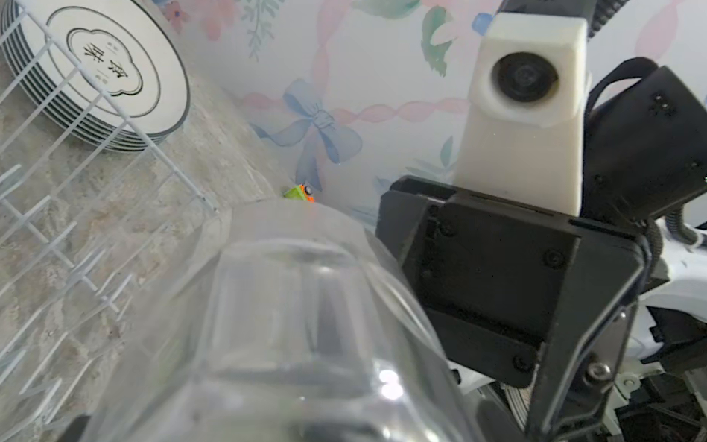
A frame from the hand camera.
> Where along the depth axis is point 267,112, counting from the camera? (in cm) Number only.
76.6
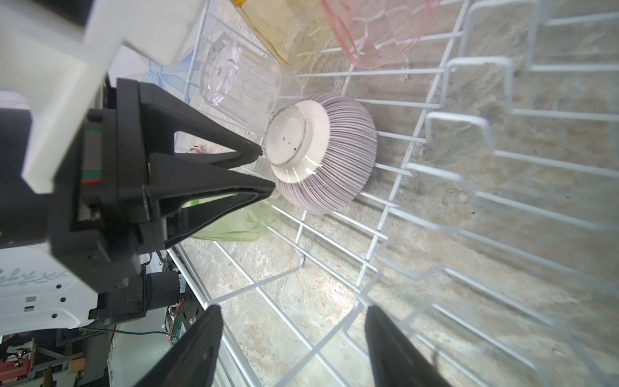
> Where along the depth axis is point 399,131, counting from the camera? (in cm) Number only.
20.3
